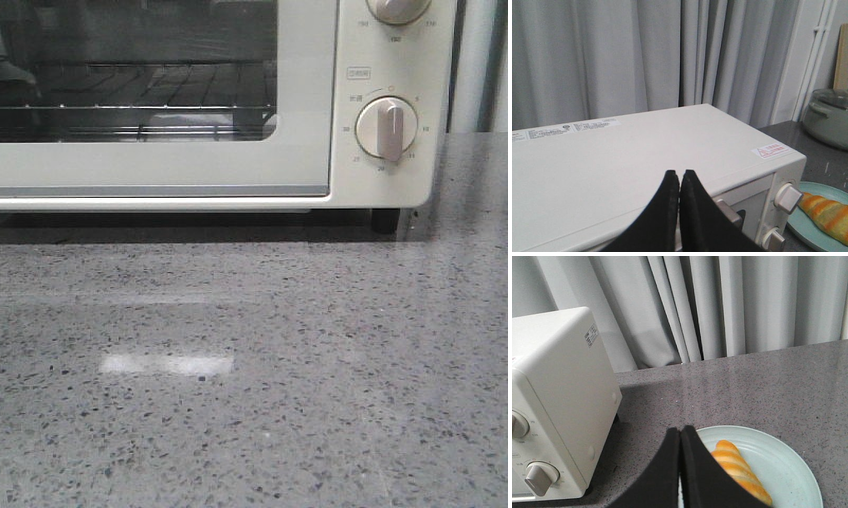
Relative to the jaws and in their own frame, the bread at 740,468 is 69 mm right, 133 mm down and 142 mm forward.
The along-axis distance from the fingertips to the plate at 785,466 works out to 167 mm.
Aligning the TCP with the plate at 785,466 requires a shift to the right.
